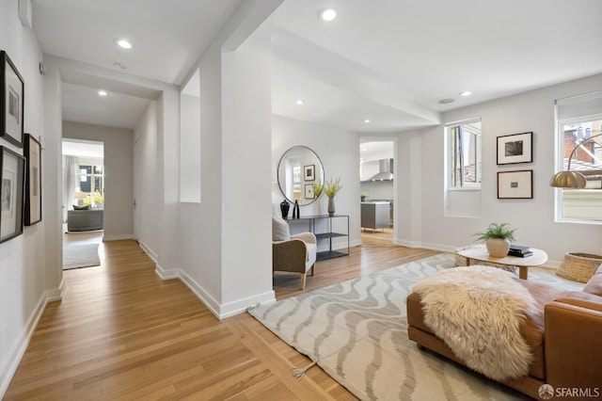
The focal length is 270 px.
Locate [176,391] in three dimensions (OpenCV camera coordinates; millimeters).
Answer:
(-684, 1046, 1456)

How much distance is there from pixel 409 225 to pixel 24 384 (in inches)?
222

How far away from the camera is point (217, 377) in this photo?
1568 millimetres

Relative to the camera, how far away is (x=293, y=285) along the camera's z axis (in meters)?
3.13

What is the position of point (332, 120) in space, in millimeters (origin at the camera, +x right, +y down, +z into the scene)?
(579, -1478, 4875)

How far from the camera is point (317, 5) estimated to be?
7.33ft

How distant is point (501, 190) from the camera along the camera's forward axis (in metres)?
4.32

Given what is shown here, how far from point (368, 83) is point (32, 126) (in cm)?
363

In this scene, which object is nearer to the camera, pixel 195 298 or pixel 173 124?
pixel 195 298

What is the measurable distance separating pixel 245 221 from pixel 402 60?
2.67 metres

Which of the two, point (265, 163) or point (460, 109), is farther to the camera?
point (460, 109)

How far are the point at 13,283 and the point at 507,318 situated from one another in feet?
9.79

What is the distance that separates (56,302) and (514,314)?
3.84 meters

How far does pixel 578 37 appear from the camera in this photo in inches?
107

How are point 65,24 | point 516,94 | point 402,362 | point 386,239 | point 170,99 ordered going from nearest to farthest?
point 402,362, point 65,24, point 170,99, point 516,94, point 386,239

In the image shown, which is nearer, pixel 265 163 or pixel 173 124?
pixel 265 163

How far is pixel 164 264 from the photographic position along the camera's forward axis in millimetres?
3459

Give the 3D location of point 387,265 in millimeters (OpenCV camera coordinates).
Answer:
(1304, 991, 4020)

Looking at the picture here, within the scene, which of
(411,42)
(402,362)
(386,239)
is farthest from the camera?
(386,239)

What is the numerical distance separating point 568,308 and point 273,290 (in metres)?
2.19

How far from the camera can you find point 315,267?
394 cm

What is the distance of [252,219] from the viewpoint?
2.50 m

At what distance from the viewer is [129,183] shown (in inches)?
262
